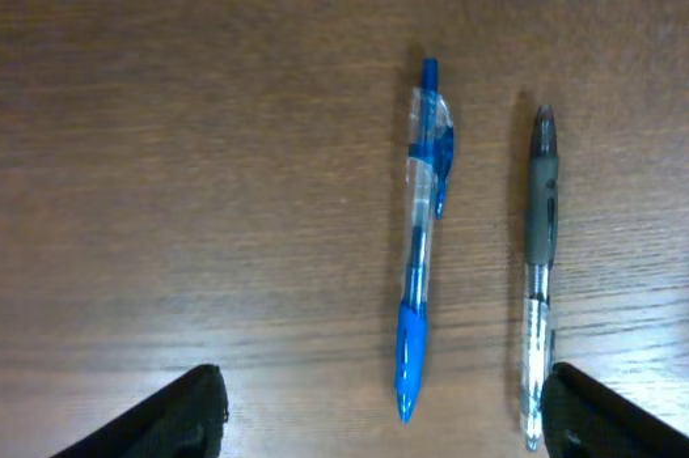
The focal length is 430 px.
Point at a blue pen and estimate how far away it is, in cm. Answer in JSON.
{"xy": [430, 149], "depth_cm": 15.0}
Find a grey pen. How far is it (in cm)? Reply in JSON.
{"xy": [540, 217], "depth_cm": 15.5}
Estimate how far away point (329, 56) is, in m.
0.15
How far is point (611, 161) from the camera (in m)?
0.16
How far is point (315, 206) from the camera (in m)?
0.16
